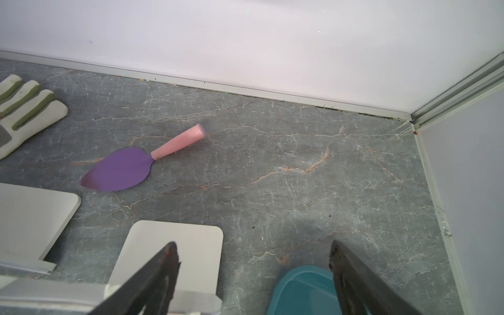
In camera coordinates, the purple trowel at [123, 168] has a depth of 312 millimeters.
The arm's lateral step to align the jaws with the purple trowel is 232 millimeters to the left.
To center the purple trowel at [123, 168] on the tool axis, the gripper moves 232 millimeters to the left and 74 millimeters down.
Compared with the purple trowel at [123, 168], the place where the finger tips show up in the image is lower.
